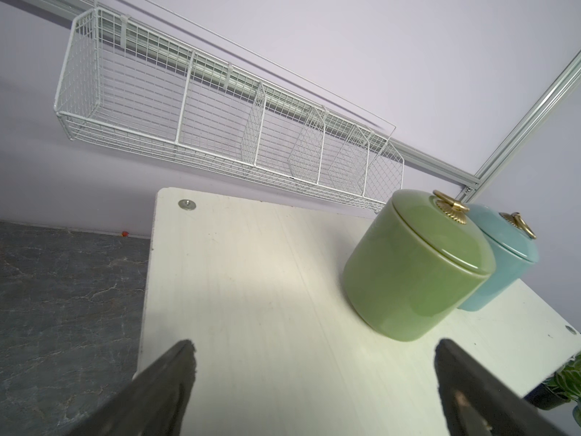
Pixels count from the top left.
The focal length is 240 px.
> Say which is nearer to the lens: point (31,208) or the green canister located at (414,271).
The green canister located at (414,271).
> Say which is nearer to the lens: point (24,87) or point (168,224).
Point (168,224).
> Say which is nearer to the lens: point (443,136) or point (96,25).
Point (96,25).
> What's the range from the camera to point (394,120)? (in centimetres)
About 56.3 centimetres.
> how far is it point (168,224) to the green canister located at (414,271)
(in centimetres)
About 16.1 centimetres.
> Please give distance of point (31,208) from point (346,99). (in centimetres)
About 65.3 centimetres.
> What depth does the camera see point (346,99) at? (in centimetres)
About 50.5 centimetres.
